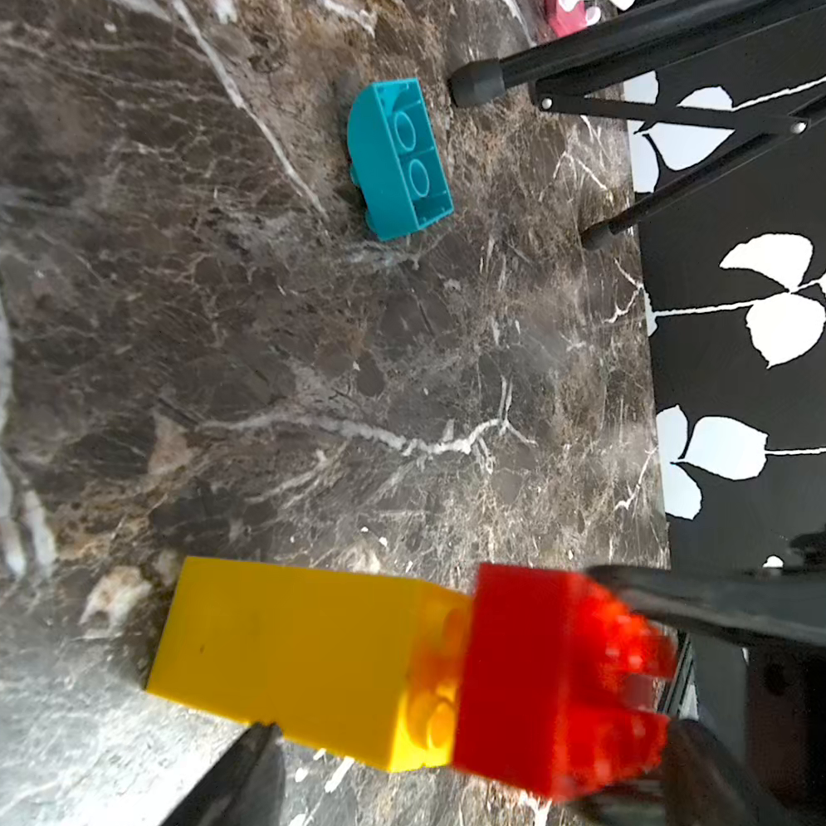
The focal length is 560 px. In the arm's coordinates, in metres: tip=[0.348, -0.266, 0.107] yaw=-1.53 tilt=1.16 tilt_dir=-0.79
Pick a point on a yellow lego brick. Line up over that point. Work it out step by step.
Yellow lego brick: at (315, 652)
Going straight down, the gripper lands at: (410, 733)
Gap right in the picture ≈ -0.003 m
Gap up in the picture ≈ 0.011 m
Picture right, in the arm's axes = (cos(yaw), sin(yaw)) = (cos(-1.53), sin(-1.53)) = (0.041, -0.999)
Picture up, in the arm's axes = (-sin(yaw), cos(yaw)) = (0.999, 0.041)
Move = gap right * picture right + gap up * picture up = -0.003 * (0.041, -0.999) + 0.011 * (0.999, 0.041) = (0.011, 0.003) m
New position = tip + move = (0.348, -0.266) + (0.011, 0.003) = (0.359, -0.263) m
Length of the move = sqrt(0.011^2 + 0.003^2) = 0.011 m
Lined up before the move (within 0.02 m)? 0.011 < 0.02, so yes
